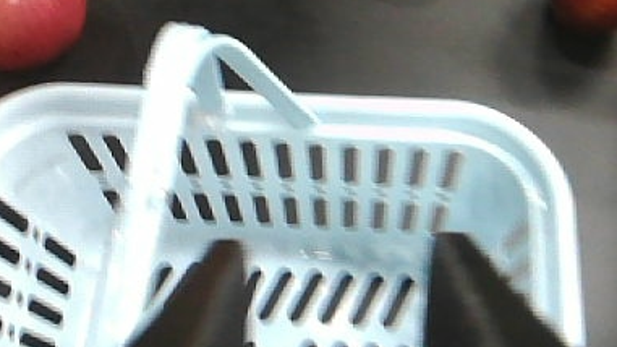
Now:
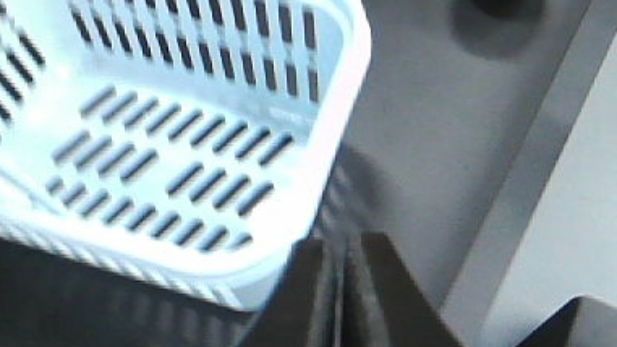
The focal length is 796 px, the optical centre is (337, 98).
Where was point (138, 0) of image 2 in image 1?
[204, 169]
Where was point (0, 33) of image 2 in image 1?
[27, 254]
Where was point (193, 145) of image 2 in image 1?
[294, 318]
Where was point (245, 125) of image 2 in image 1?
[349, 277]
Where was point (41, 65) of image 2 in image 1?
[72, 264]
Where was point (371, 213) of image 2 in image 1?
out of view
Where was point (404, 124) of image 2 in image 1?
hidden
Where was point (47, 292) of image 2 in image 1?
out of view
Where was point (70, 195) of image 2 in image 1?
out of view
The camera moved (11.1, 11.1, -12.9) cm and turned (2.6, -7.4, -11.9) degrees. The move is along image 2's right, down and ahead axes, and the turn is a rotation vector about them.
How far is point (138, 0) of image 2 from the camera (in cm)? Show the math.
Same point in image 1: (204, 169)
Lens distortion: small
With the camera's turn undone = (204, 169) rotated by (-2.6, 7.4, 11.9) degrees = (292, 186)
Shift in y = 186 − 0 = 186 px
Pixels from centre = 186 − 98 = 88 px
Depth = (focal length × move down − pixels from centre × move ahead) ÷ shift = (796 × 11.1 − 88 × (-12.9)) ÷ 186 = (8835.6 − (-1135.2)) ÷ 186 = 9970.8 ÷ 186 = 53.6 cm
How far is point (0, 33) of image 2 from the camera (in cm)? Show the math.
Same point in image 1: (27, 254)
Lens distortion: small
With the camera's turn undone = (27, 254) rotated by (-2.6, 7.4, 11.9) degrees = (110, 229)
Shift in y = 229 − 33 = 196 px
Pixels from centre = 229 − 98 = 131 px
Depth = (focal length × move down − pixels from centre × move ahead) ÷ shift = (796 × 11.1 − 131 × (-12.9)) ÷ 196 = (8835.6 − (-1689.9)) ÷ 196 = 10525.5 ÷ 196 = 53.7 cm
